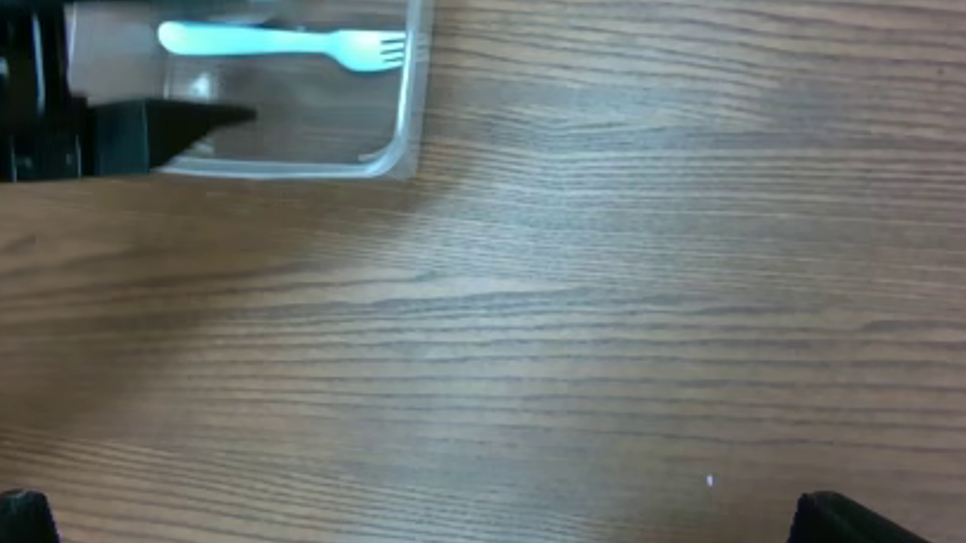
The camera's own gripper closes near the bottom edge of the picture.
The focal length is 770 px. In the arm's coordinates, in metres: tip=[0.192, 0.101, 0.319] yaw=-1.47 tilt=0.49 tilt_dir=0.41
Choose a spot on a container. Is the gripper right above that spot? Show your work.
Container: at (333, 129)
Where the gripper would land: (507, 339)
Offset right in the picture ≈ -0.101 m
Offset up in the picture ≈ 0.119 m
Picture right, in the arm's axes = (cos(yaw), sin(yaw)) = (cos(-1.47), sin(-1.47)) = (0.101, -0.995)
Picture up, in the arm's axes = (-sin(yaw), cos(yaw)) = (0.995, 0.101)
Move = offset right × picture right + offset up × picture up = -0.101 × (0.101, -0.995) + 0.119 × (0.995, 0.101) = (0.108, 0.113) m
New position = tip + move = (0.192, 0.101) + (0.108, 0.113) = (0.300, 0.214) m
Length of the move = √(0.108² + 0.113²) = 0.156 m
Lined up (within 0.02 m)? 0.156 ≥ 0.02, so no
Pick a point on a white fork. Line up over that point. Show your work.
White fork: at (364, 48)
Where the gripper would land: (507, 339)
Offset right in the picture ≈ -0.079 m
Offset up in the picture ≈ 0.161 m
Picture right, in the arm's axes = (cos(yaw), sin(yaw)) = (cos(-1.47), sin(-1.47)) = (0.101, -0.995)
Picture up, in the arm's axes = (-sin(yaw), cos(yaw)) = (0.995, 0.101)
Move = offset right × picture right + offset up × picture up = -0.079 × (0.101, -0.995) + 0.161 × (0.995, 0.101) = (0.152, 0.095) m
New position = tip + move = (0.192, 0.101) + (0.152, 0.095) = (0.344, 0.196) m
Length of the move = √(0.152² + 0.095²) = 0.179 m
Lined up already (within 0.02 m)? 0.179 ≥ 0.02, so no
